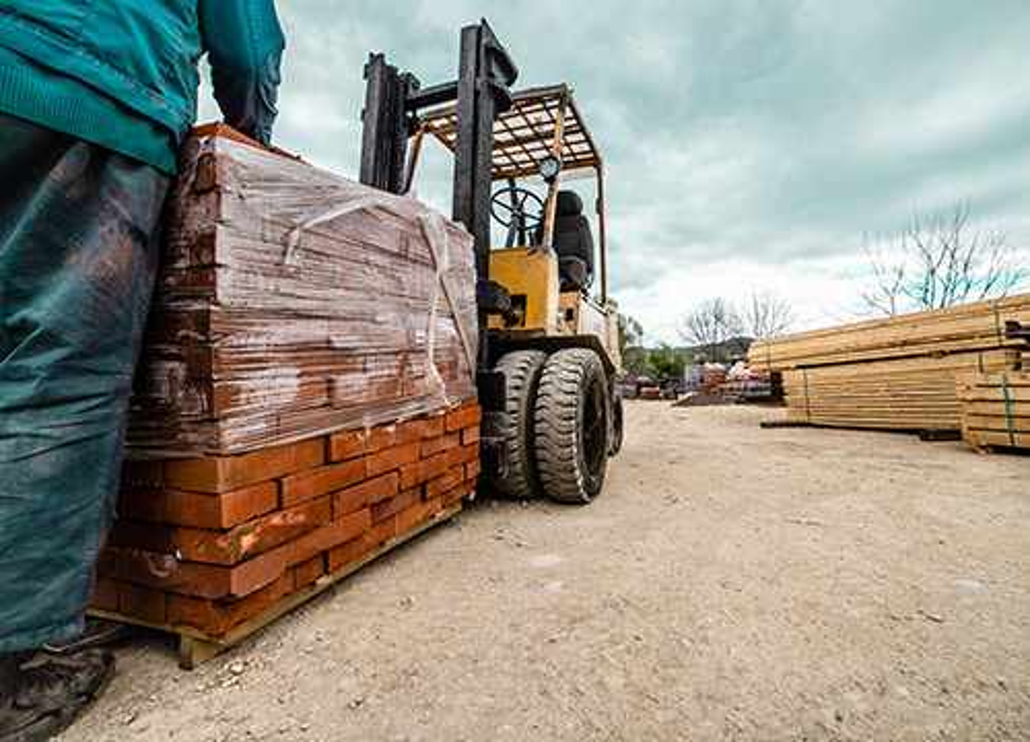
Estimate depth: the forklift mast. ~7.6 ft.
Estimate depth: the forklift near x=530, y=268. ~9.3 ft.
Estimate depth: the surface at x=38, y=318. ~3.1 ft.
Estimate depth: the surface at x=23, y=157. ~3.1 ft.
